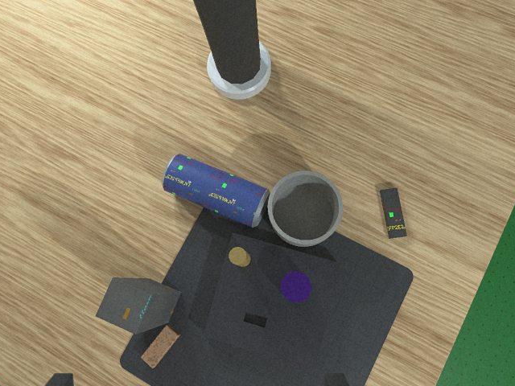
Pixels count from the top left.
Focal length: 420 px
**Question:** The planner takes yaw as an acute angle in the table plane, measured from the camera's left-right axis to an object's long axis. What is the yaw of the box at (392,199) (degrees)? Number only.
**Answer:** 83

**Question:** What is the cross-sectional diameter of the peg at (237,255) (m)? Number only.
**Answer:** 0.02

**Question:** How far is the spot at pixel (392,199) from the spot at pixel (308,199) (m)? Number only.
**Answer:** 0.11

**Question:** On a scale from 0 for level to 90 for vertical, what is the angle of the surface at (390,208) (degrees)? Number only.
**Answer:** 0

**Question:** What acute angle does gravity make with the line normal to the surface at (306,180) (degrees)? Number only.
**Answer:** 88

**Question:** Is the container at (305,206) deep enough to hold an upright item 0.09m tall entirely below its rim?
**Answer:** nope

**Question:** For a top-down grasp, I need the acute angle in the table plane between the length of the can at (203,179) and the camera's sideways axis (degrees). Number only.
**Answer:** 23

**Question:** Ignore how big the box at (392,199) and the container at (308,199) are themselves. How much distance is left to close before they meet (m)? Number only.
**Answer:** 0.06

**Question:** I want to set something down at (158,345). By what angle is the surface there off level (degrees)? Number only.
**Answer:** 0

